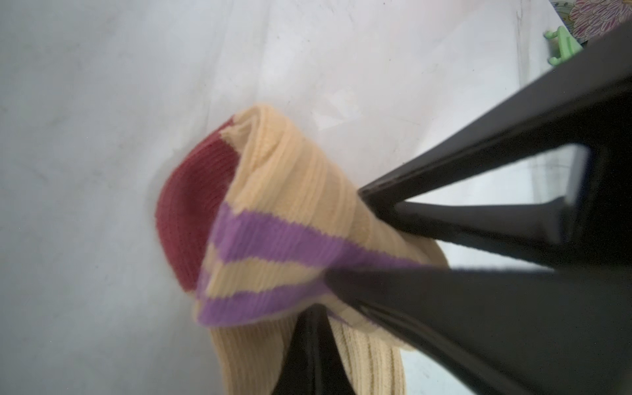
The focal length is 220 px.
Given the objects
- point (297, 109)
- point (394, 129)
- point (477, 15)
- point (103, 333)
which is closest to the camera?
point (103, 333)

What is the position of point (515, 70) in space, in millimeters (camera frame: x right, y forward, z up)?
(187, 204, 105)

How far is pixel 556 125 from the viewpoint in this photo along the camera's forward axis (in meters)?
0.05

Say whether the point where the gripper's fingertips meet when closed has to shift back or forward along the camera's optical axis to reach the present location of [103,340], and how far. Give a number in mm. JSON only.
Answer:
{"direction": "back", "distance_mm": 19}

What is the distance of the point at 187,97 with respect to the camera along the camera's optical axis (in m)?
0.10

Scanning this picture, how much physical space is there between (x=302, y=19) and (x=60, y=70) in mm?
109

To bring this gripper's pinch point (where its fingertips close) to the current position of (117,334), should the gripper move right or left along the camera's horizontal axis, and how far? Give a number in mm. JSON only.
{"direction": "left", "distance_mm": 67}

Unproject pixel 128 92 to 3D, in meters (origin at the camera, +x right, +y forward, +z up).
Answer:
(-0.074, 0.088, 0.037)

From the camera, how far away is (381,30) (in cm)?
14.7

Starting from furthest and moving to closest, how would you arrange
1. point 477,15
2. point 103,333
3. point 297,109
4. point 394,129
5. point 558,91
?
point 477,15 > point 394,129 > point 297,109 > point 103,333 > point 558,91

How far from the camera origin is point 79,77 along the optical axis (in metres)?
0.08

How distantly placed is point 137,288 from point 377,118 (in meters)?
0.14

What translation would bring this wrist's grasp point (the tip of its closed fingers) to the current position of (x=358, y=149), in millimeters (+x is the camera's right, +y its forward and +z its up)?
(26, 32, 73)

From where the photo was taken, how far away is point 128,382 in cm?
7.6

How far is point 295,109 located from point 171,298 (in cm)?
9.5

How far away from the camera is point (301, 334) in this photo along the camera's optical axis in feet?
0.25

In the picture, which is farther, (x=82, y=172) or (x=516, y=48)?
(x=516, y=48)

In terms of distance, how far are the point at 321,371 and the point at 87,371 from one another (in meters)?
0.08

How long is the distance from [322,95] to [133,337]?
12.7 centimetres

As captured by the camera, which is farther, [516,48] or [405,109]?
[516,48]

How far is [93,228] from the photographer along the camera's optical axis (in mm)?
78

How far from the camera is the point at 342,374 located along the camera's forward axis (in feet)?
0.20

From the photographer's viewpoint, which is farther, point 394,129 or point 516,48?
point 516,48

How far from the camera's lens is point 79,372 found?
0.07 meters

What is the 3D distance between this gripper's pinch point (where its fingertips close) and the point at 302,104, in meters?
0.10

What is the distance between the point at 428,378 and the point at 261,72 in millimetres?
176

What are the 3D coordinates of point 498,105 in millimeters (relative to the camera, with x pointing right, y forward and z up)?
(48, 58, 21)
